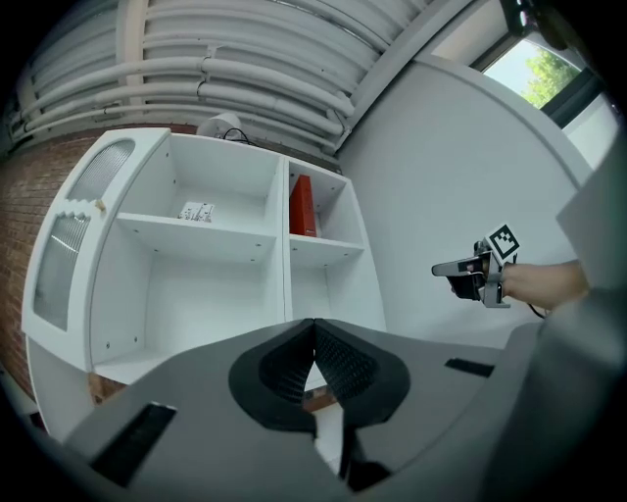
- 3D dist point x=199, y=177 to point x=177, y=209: 0.147m.
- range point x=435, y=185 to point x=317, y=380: 0.857m.
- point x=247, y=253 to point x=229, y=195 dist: 0.330m.
